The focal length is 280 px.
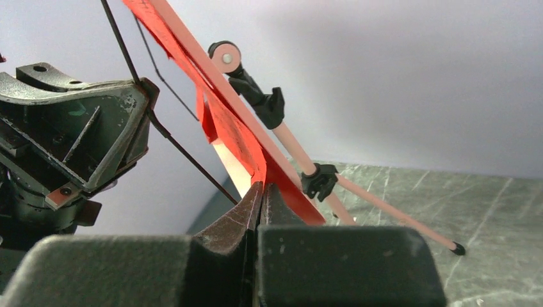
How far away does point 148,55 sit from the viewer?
83.8 centimetres

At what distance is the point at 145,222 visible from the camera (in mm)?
845

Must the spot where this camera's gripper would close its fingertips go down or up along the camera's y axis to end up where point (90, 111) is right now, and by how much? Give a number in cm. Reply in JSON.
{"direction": "up", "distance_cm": 4.4}

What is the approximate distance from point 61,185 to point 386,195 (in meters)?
0.634

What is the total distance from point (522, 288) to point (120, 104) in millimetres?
591

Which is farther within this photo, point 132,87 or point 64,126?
point 64,126

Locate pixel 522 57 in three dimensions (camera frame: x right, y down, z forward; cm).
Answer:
(35.2, -13.5, 39.4)

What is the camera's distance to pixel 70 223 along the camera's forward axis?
0.261 meters

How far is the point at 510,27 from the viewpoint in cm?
37.7

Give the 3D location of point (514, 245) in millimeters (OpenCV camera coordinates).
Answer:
(403, 159, 465)

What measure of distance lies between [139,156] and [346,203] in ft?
1.919

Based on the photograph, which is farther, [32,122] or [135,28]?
[135,28]

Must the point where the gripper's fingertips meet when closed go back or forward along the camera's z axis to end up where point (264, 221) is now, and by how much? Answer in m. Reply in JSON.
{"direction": "back", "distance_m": 0.060}

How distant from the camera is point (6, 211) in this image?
24.2 cm

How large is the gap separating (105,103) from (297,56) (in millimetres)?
514

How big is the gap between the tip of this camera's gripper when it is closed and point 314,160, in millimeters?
761

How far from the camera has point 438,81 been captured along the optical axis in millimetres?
486

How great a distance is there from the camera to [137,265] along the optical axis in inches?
1.23

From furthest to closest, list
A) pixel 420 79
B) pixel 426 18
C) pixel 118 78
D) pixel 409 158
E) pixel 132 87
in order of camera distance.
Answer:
1. pixel 118 78
2. pixel 409 158
3. pixel 420 79
4. pixel 426 18
5. pixel 132 87

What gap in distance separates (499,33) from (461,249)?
1.174ft

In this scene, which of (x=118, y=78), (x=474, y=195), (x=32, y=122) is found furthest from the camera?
(x=118, y=78)

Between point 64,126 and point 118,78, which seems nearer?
point 64,126

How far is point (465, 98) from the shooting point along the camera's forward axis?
1.580 ft

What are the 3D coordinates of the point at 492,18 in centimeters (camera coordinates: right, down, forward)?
(29.9, -18.5, 38.0)

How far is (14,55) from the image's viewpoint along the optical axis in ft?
2.111

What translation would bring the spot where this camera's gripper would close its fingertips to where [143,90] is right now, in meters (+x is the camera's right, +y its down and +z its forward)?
(-0.072, -0.055, 0.012)

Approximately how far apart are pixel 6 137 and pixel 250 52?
1.909ft
